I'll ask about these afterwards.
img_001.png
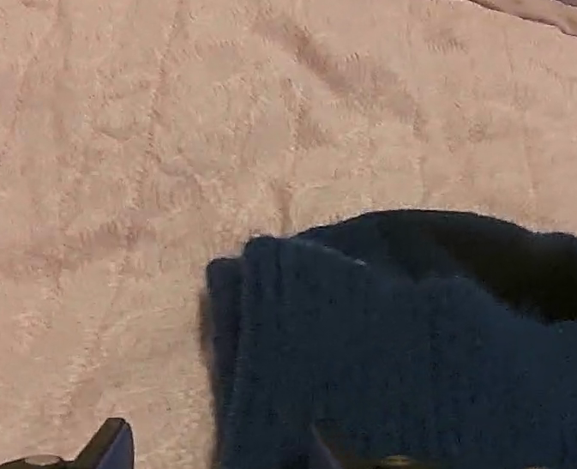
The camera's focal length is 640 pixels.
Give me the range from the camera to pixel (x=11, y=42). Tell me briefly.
Depth: 11 inches.
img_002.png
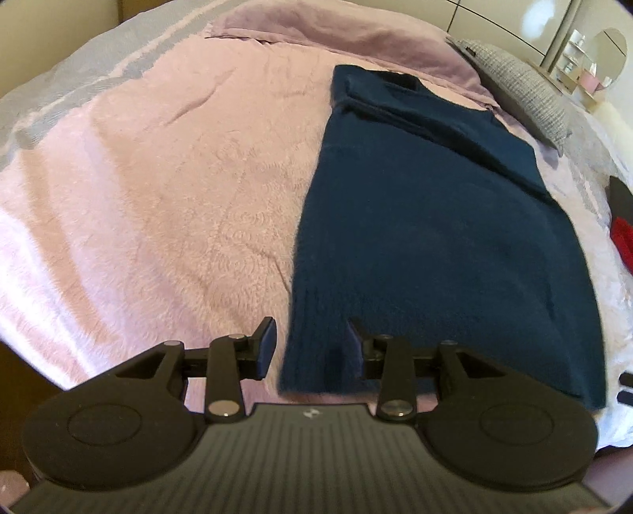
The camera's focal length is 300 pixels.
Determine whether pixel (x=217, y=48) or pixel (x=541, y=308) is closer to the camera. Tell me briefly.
Going with pixel (x=541, y=308).
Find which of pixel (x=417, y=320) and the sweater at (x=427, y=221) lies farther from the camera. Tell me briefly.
The farther one is the sweater at (x=427, y=221).
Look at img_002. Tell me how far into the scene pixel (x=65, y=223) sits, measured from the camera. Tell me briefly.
I'd estimate 8 inches.
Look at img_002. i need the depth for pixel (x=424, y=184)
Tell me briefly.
13 inches from the camera.
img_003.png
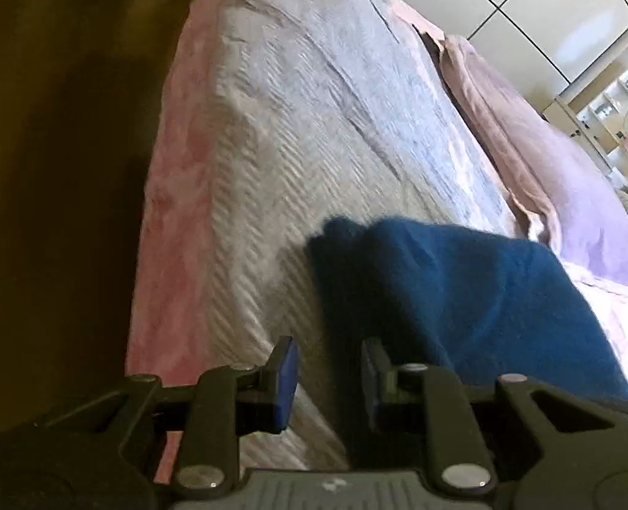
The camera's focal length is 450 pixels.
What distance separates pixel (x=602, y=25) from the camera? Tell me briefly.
I'd say 77 inches.
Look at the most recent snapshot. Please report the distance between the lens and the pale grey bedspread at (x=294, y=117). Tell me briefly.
Its depth is about 13 inches.
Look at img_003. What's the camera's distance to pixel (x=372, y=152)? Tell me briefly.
It's 14 inches away.
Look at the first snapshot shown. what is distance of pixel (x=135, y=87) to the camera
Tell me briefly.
Pixel (x=135, y=87) sits about 11 inches away.
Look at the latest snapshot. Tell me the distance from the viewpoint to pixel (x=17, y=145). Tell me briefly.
33 inches or so.
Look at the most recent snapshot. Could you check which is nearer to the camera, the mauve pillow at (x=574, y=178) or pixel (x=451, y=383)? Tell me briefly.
The nearer one is pixel (x=451, y=383).
